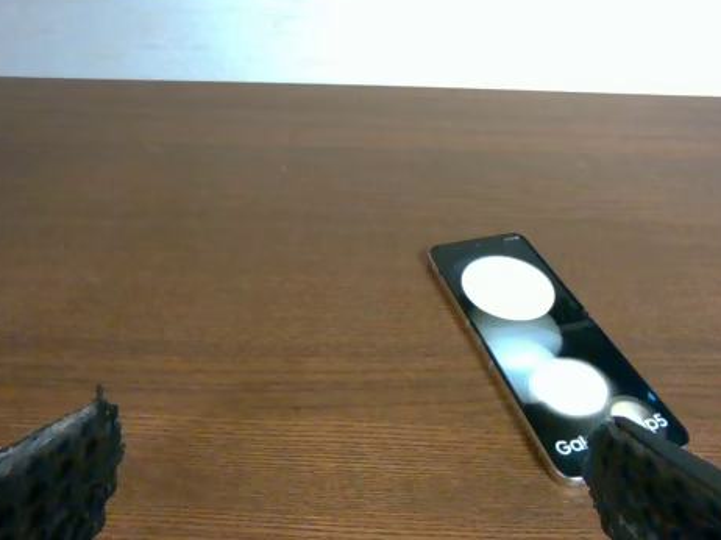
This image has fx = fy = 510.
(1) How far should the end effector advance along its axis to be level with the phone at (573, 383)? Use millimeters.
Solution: 137 millimeters along the approach axis.
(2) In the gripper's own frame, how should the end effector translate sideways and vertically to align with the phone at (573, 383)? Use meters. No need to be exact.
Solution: You'd move 0.11 meters to the right and 0.10 meters down.
